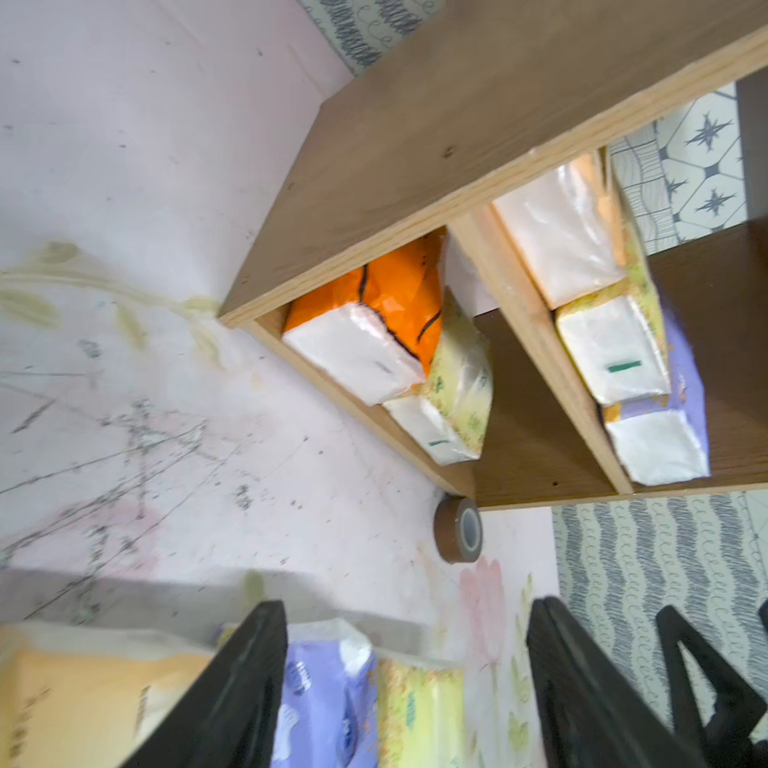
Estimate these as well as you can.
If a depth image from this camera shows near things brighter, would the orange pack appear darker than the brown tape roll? no
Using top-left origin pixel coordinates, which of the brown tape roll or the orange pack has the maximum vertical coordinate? the brown tape roll
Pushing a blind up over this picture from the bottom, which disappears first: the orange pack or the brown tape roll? the brown tape roll
